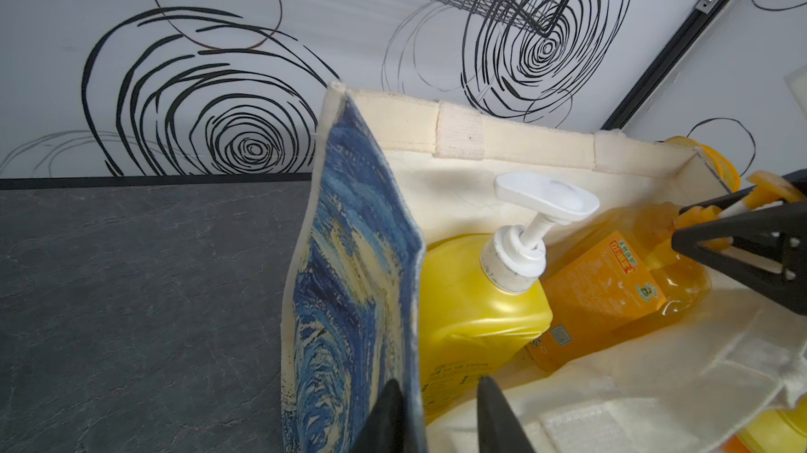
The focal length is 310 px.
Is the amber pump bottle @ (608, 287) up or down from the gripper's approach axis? down
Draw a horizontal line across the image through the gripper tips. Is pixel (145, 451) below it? yes
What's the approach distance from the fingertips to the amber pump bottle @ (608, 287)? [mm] 153 mm
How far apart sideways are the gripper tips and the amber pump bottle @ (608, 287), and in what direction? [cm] right 14.9 cm
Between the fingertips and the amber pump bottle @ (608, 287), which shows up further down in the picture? the fingertips
